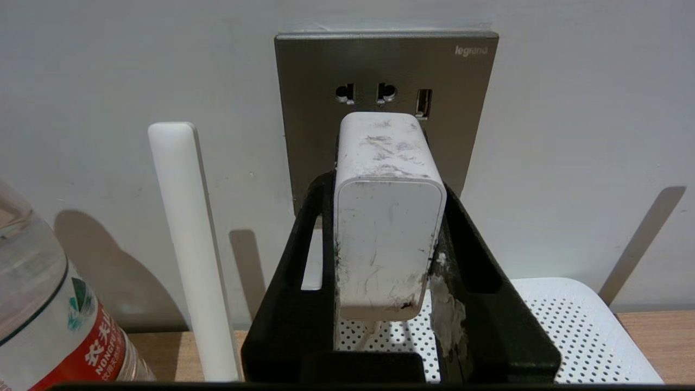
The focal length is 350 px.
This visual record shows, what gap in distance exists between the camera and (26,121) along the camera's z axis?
153 millimetres

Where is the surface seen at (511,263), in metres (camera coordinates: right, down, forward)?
(0.103, 0.041, 0.224)

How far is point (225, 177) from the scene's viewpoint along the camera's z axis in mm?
174

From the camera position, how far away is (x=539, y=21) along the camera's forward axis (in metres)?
0.139

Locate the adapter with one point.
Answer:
(386, 216)

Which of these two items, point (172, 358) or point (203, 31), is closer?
point (203, 31)

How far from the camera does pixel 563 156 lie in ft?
0.582

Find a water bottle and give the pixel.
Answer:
(49, 326)

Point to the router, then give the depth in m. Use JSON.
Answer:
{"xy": [569, 326], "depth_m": 0.205}

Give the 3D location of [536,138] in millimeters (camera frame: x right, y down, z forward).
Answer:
(90, -30, 170)

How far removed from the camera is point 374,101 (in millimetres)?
144

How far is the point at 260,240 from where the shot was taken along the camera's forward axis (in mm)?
201

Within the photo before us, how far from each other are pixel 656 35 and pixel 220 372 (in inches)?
8.84

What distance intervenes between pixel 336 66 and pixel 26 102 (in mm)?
134

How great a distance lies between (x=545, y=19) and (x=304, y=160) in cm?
11.4

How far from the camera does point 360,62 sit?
0.443ft

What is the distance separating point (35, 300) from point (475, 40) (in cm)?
18.0

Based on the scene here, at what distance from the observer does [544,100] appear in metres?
0.159

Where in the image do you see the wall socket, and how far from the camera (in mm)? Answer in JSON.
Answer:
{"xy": [315, 135], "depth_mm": 152}

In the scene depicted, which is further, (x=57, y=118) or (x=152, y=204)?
(x=152, y=204)

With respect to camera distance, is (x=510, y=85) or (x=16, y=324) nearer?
(x=16, y=324)
